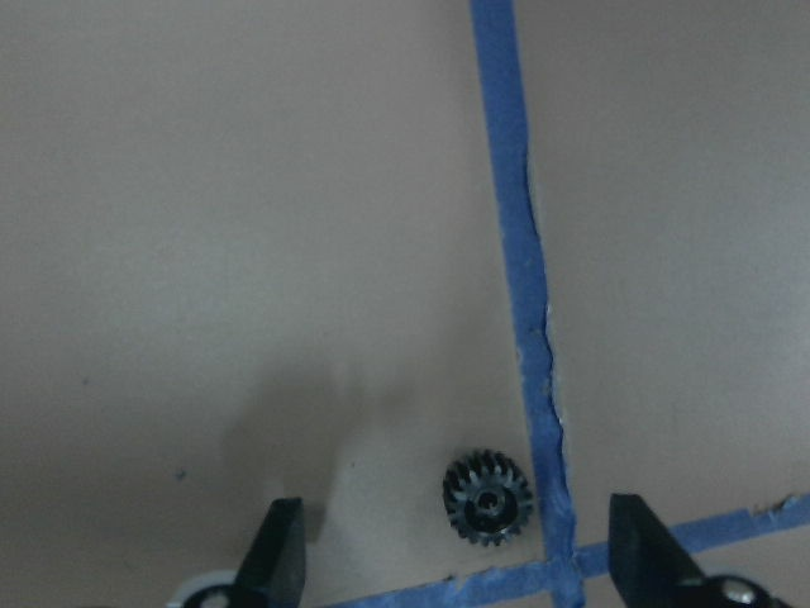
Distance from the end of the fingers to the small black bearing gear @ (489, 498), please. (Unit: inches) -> Approx. 0.6 in.
